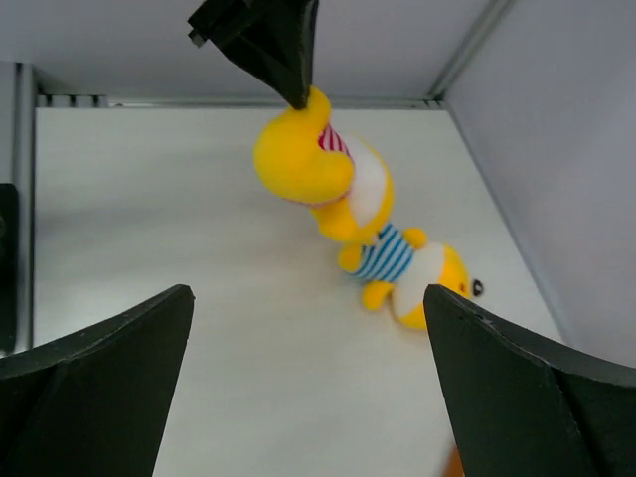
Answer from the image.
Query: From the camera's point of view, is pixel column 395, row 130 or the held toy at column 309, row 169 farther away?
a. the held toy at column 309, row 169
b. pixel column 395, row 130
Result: b
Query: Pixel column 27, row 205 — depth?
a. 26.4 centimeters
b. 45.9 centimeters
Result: b
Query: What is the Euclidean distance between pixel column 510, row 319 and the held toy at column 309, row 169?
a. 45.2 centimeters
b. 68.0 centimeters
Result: a
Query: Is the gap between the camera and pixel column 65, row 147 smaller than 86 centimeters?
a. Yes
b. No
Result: a
